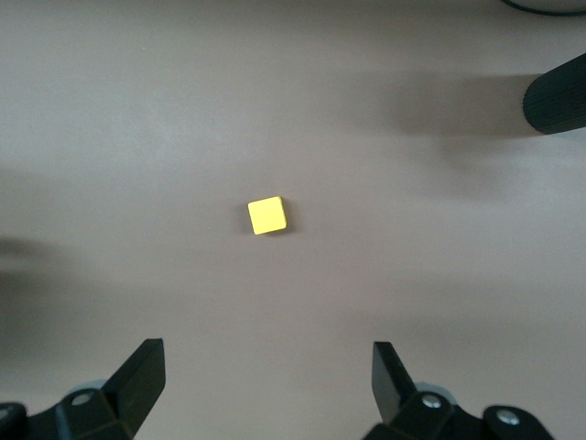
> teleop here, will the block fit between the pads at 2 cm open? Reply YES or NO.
NO
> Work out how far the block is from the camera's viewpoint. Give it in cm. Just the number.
53.9
